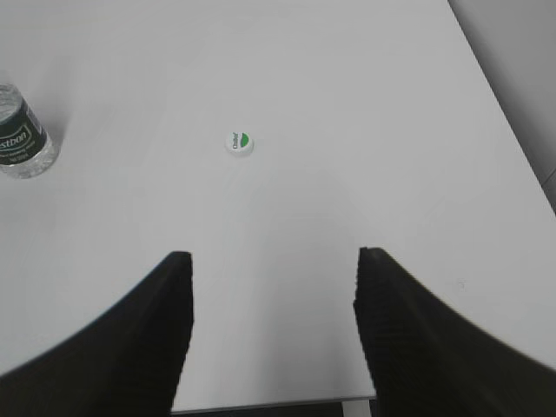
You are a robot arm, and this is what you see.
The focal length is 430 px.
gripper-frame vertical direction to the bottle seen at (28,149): Down.
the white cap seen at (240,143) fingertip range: 36.1 centimeters.
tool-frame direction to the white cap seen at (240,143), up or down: Down.
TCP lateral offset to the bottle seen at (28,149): Left by 24.1 centimeters.
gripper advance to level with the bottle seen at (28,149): 31.5 centimeters.
